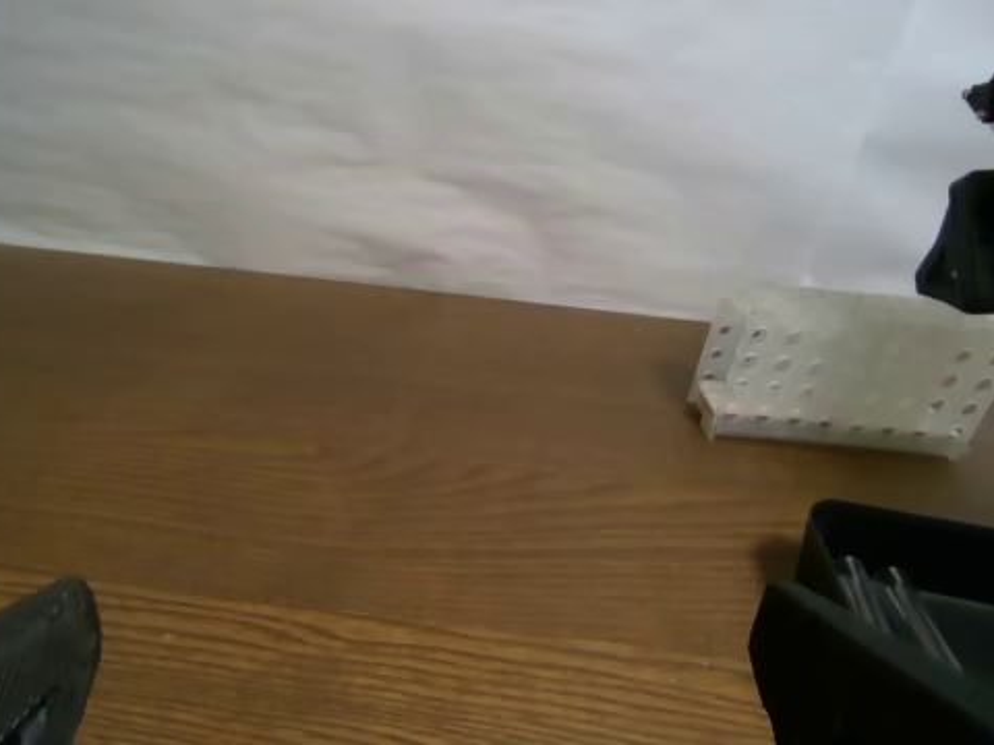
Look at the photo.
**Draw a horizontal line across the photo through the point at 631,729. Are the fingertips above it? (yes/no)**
yes

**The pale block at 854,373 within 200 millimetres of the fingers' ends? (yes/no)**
no

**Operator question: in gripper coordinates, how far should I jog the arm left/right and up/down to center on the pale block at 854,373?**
262 millimetres right; 121 millimetres down

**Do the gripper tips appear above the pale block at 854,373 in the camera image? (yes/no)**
no

